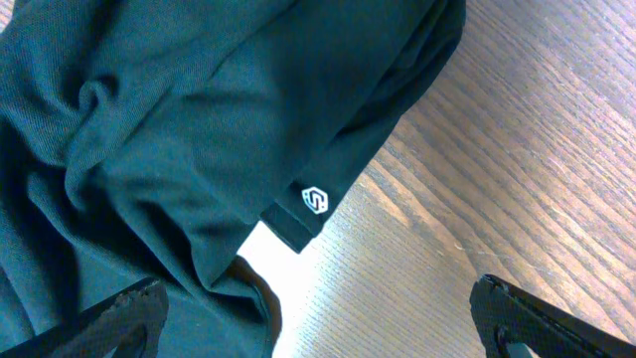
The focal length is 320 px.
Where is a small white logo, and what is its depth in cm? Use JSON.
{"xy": [315, 200], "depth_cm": 20.5}
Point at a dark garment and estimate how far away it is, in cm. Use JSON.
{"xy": [189, 129], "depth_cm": 18.0}
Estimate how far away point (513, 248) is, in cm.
22.0
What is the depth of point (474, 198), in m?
0.216
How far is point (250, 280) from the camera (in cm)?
22.0
